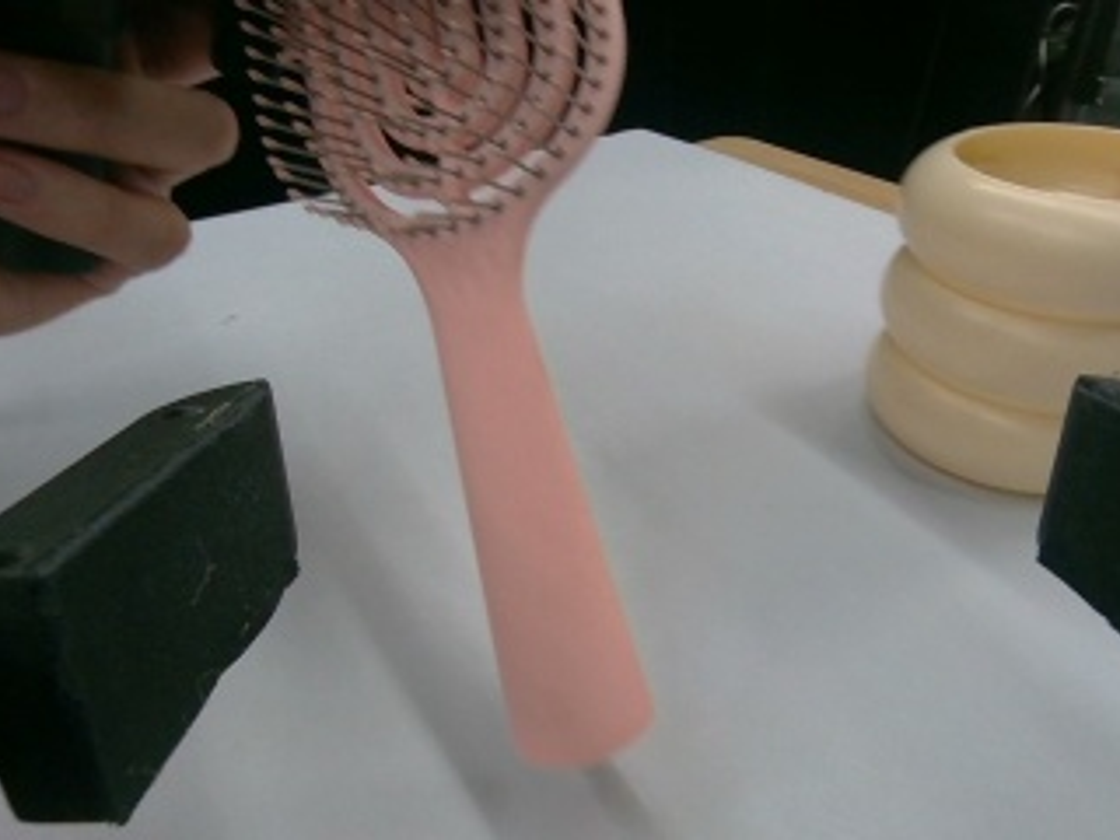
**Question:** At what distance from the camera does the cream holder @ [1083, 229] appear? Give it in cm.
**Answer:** 19.8 cm

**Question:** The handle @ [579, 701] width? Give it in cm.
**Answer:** 2.4 cm

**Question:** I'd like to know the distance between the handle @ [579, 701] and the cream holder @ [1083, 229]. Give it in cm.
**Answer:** 17.4 cm

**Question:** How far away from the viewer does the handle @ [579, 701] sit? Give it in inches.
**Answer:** 6.1 in

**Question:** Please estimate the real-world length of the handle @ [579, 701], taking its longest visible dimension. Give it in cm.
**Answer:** 10.3 cm

